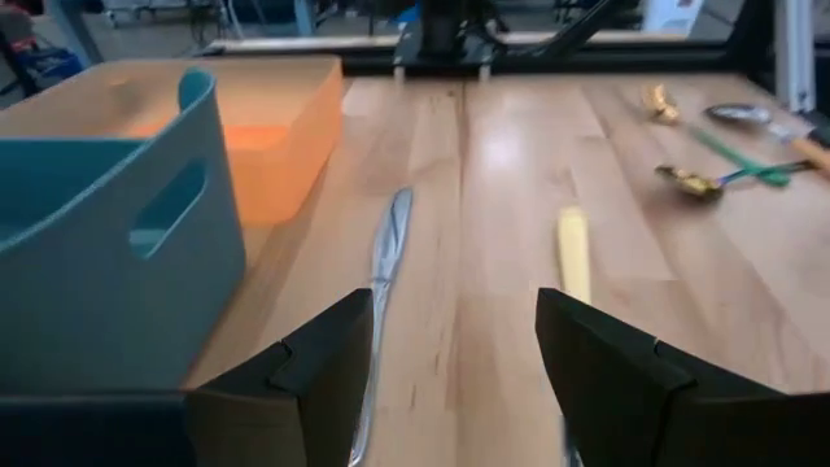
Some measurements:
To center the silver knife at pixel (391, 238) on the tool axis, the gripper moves 3.0 centimeters left and 4.6 centimeters down.
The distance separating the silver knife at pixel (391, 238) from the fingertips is 19.0 centimeters.
